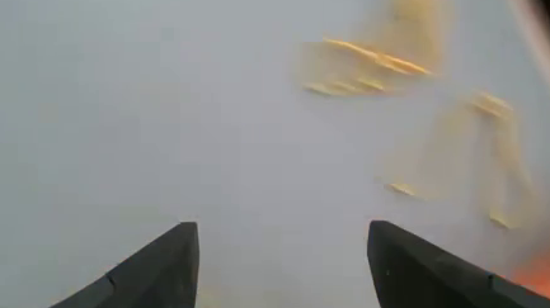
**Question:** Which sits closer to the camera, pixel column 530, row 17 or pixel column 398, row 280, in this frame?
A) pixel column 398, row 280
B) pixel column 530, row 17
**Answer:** A)

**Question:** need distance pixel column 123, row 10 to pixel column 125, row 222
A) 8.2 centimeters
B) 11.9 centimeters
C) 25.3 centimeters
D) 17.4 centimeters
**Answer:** B)

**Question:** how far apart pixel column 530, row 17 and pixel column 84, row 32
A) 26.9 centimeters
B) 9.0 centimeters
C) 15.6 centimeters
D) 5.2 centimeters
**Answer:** A)

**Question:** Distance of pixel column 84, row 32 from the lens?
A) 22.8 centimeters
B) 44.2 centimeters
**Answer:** A)

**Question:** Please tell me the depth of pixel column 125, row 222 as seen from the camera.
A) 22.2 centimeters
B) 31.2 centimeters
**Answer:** A)

